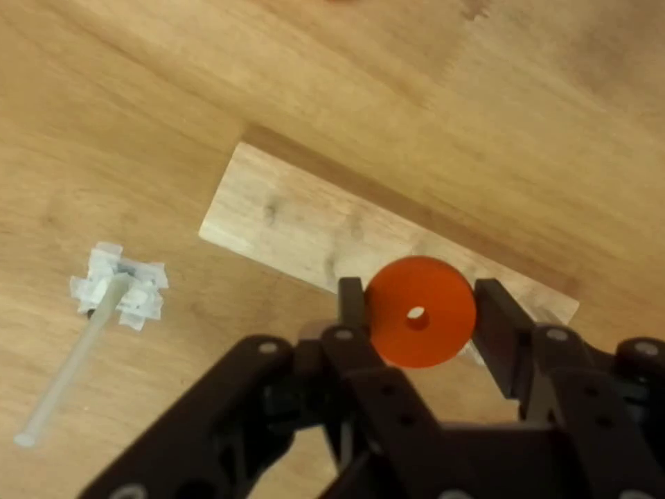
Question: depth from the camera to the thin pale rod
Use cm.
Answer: 22.1 cm, roughly.

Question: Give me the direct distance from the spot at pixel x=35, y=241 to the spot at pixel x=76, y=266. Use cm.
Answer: That's roughly 2.3 cm.

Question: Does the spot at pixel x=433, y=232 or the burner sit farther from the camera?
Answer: I don't see the burner anywhere in the frame.

